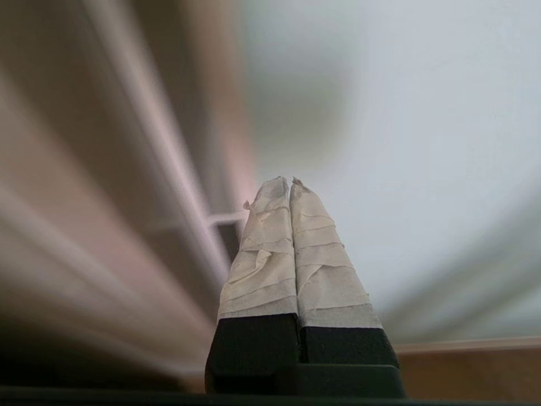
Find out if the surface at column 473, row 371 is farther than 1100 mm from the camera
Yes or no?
no
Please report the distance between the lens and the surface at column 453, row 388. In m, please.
The camera is 0.814 m from the surface at column 453, row 388.
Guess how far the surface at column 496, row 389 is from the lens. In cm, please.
Roughly 80.8 cm from the viewpoint.
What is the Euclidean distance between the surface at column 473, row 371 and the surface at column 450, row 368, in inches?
~1.8 in
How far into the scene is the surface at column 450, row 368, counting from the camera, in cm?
83.9 cm.
